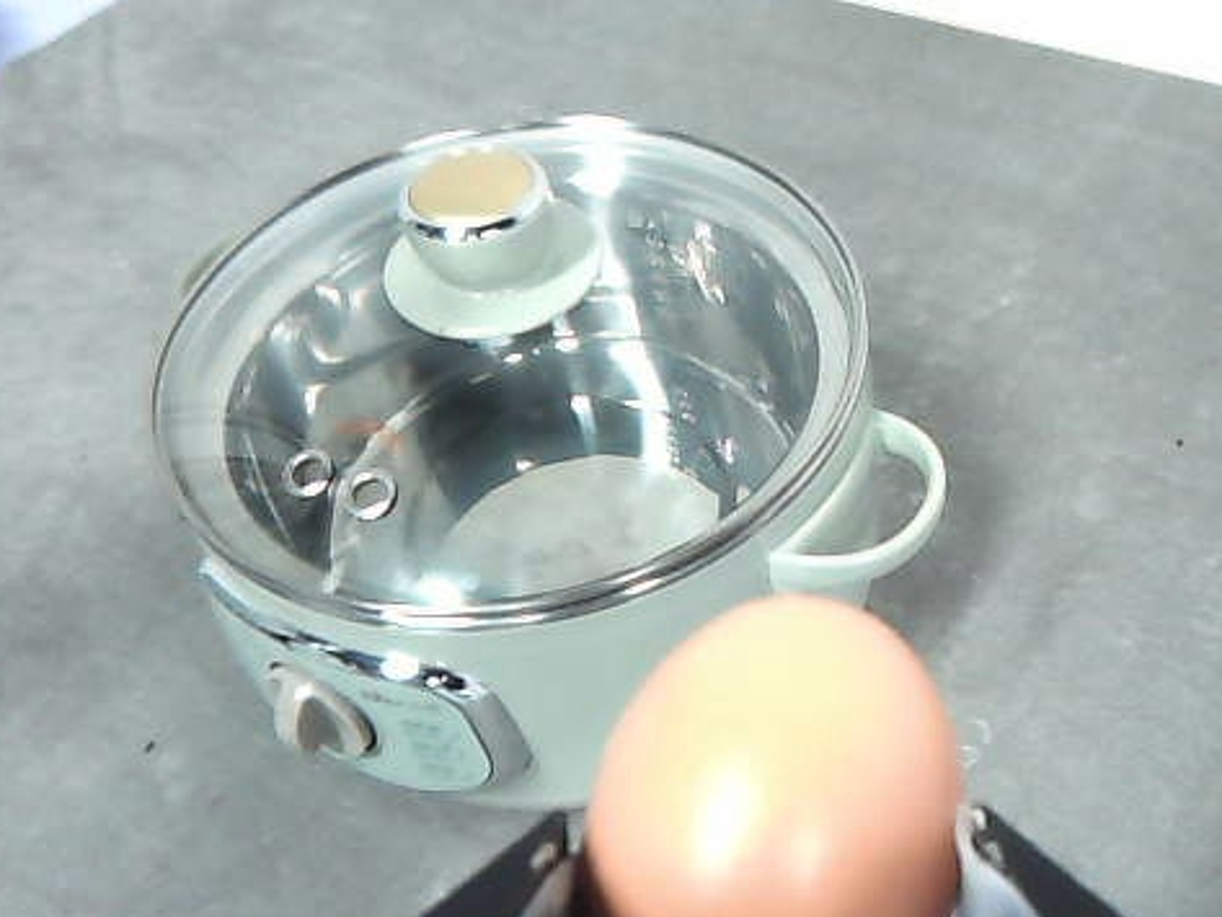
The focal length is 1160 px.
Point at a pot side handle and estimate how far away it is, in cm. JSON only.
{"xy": [797, 569], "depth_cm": 35.5}
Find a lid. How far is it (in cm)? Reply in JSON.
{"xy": [510, 375], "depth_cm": 50.1}
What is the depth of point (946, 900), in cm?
12.1
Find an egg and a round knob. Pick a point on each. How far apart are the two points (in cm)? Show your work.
Egg: pixel (768, 838), depth ≈ 11.0 cm
Round knob: pixel (316, 721), depth ≈ 37.1 cm
Offset in the image plane ≈ 14.4 cm
Depth offset = 37.1 − 11.0 = 26.1 cm
Distance = √(offset in the image plane² + depth offset²) = √(14.4² + 26.1²) = 29.8 cm
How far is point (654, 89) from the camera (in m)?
0.725
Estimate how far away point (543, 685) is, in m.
0.351
